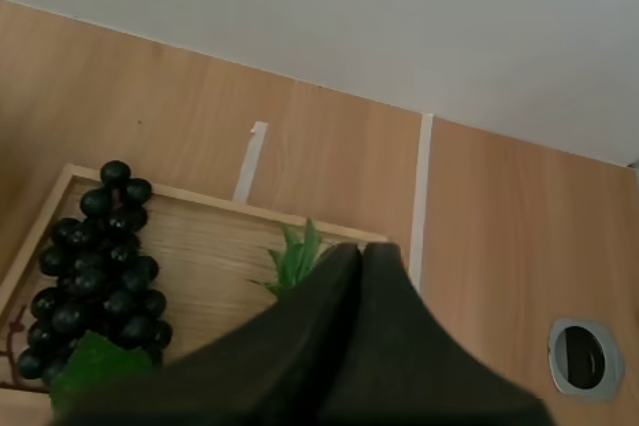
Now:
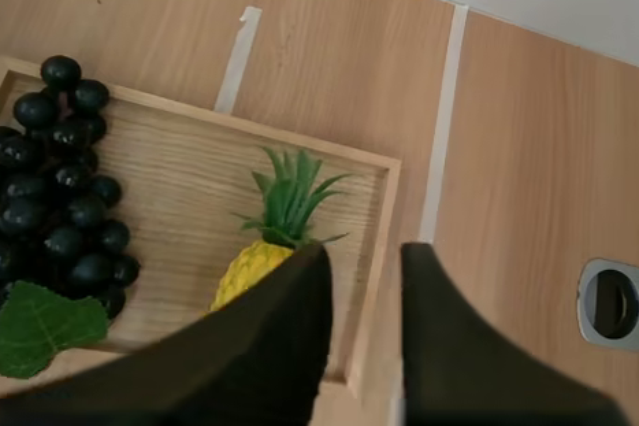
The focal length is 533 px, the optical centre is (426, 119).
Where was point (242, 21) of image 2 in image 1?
[252, 132]
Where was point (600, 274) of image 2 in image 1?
[566, 331]
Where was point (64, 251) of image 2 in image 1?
[120, 310]
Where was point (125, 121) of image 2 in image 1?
[160, 213]
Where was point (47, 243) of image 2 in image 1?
[105, 304]
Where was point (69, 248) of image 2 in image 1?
[123, 308]
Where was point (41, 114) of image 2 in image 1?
[101, 204]
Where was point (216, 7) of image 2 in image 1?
[232, 123]
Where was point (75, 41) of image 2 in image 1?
[121, 153]
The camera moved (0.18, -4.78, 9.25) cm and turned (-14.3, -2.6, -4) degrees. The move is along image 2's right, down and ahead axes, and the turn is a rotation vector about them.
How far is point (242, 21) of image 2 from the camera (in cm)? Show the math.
In image 1: (252, 132)
Lens distortion: small
With the camera's turn undone = (252, 132) rotated by (14.3, 2.6, 4) degrees = (278, -14)
Disparity in x = 278 - 242 = 36 px
Pixels from centre = 278 - 426 = -148 px
Depth = (focal length × move right - pixels from centre × move ahead) / disparity = (533 × 0.18 - (-148) × 9.25) / 36 = (95.94 - (-1369)) / 36 = 1464.94 / 36 = 40.7 cm
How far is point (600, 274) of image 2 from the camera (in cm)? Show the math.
In image 1: (566, 331)
Lens distortion: small
With the camera's turn undone = (566, 331) rotated by (14.3, 2.6, 4) degrees = (572, 199)
Disparity in y = 199 - 274 = -75 px
Pixels from centre = 199 - 119 = 80 px
Depth = (focal length × move down - pixels from centre × move ahead) / disparity = (533 × (-4.78) - 80 × 9.25) / (-75) = (-2547.74 - 740) / (-75) = -3287.74 / (-75) = 43.8 cm
